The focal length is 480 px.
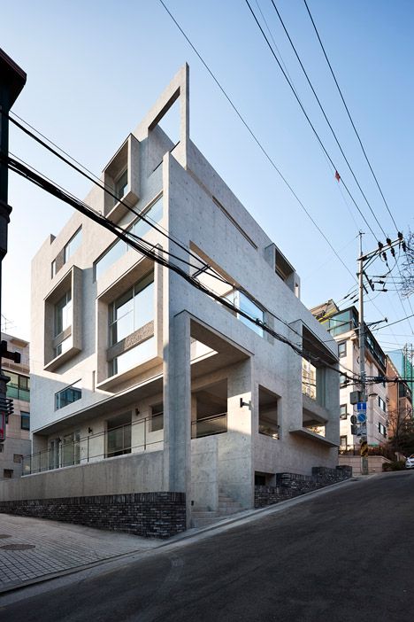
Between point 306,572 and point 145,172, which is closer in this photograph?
point 306,572

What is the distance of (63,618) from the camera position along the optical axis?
616cm

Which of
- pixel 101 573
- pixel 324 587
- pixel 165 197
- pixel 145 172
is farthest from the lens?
pixel 145 172

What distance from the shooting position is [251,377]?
18.9 metres

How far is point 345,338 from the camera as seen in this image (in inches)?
1889

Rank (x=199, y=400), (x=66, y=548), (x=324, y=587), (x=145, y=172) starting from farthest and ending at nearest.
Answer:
(x=199, y=400) > (x=145, y=172) > (x=66, y=548) > (x=324, y=587)

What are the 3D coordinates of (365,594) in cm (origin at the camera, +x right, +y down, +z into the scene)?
(204, 364, 614)

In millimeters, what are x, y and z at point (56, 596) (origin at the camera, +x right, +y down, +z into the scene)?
(-2338, 4423, 7406)

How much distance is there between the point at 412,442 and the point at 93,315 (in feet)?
113

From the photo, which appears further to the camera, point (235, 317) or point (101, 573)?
point (235, 317)

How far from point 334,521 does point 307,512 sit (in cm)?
270

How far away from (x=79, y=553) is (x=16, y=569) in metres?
2.02

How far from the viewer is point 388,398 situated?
59500 mm

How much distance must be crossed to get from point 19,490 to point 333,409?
59.1 feet

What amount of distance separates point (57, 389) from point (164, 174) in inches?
532

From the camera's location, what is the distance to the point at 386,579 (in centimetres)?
670

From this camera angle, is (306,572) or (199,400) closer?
(306,572)

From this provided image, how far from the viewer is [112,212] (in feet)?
67.0

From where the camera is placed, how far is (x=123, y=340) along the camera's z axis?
19.5m

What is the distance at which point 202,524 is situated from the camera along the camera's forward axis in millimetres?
14047

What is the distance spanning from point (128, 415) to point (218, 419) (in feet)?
13.2

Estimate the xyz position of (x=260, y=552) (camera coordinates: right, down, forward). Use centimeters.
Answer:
(100, 448, 888)

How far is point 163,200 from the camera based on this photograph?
16.8m
